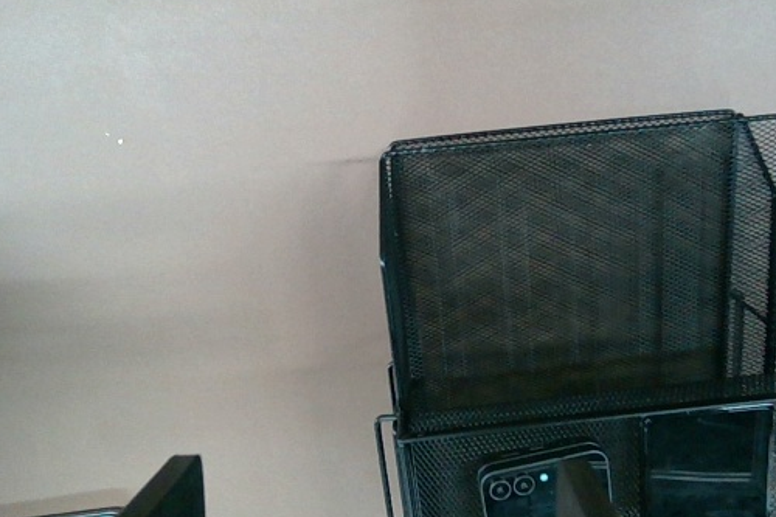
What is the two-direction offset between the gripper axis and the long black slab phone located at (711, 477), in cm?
Aligning the claw with the long black slab phone located at (711, 477) in the tool frame takes 17.2 cm right and 8.4 cm down.
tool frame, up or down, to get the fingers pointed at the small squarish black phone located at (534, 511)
In the gripper's own frame, the vertical direction toward the small squarish black phone located at (534, 511) is down.
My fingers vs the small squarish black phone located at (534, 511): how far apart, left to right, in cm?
7.3 cm right to line up with the small squarish black phone located at (534, 511).
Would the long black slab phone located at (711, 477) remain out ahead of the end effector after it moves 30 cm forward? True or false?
False.
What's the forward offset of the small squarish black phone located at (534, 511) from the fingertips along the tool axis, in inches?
6.2 in or so.
